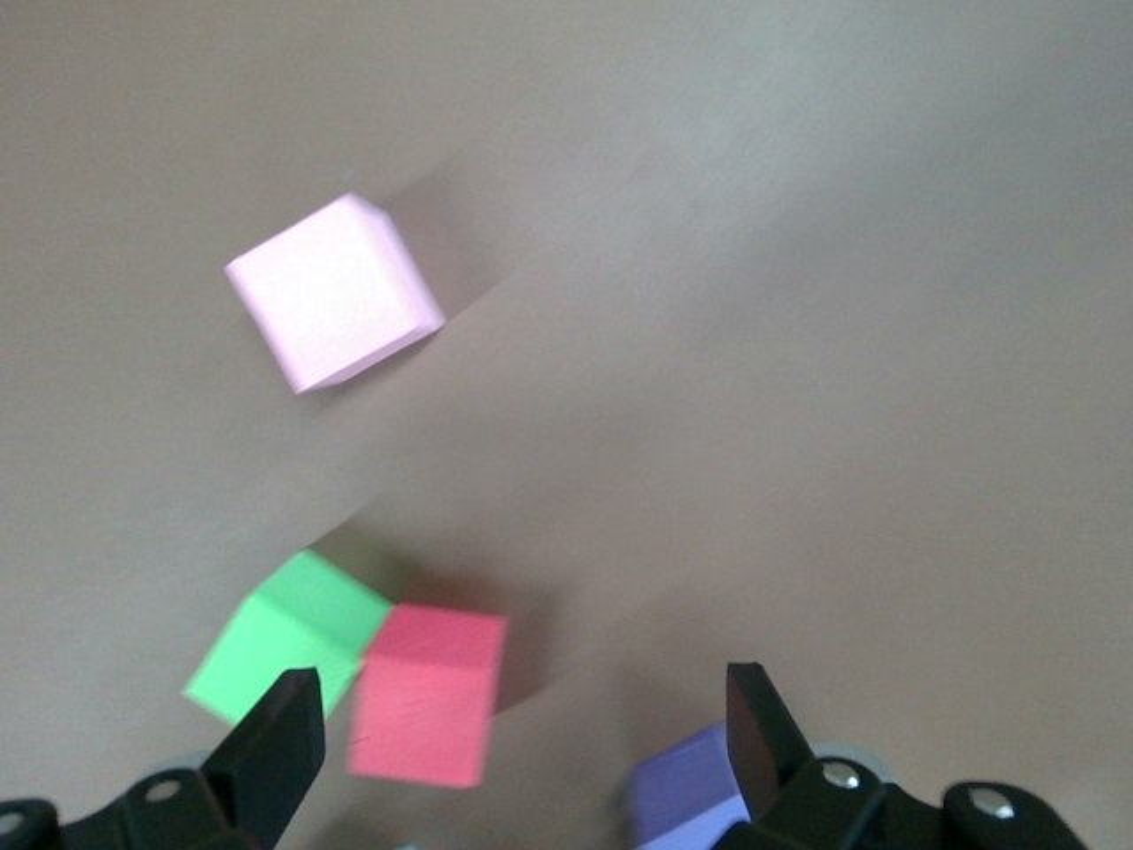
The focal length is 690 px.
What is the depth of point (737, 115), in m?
0.33
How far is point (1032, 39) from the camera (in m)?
0.33
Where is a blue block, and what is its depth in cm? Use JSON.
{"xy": [685, 801], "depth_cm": 34.2}
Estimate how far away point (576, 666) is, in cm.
37.8
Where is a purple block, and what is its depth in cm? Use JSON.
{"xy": [337, 296], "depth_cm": 28.9}
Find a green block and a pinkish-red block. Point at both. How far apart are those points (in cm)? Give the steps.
Green block: at (308, 618), depth ≈ 32.2 cm
Pinkish-red block: at (431, 672), depth ≈ 31.8 cm
Gap in the image plane ≈ 6.3 cm
Depth gap = 32.2 - 31.8 = 0.4 cm
Straight-line distance = √(gap in the image plane² + depth gap²) = √(6.3² + 0.4²) = 6.3 cm
